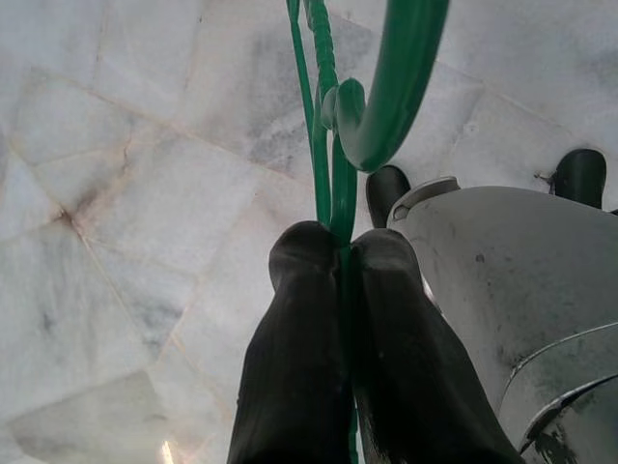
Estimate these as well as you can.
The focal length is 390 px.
range offset the spot at [172, 293] behind the spot at [557, 133]	0.127 m.
distance from camera to the spot at [528, 63]	0.552 m.
the spot at [407, 153] distance from lens	0.598 m.
direct distance the spot at [91, 306]–the spot at [557, 133]	0.831 m.
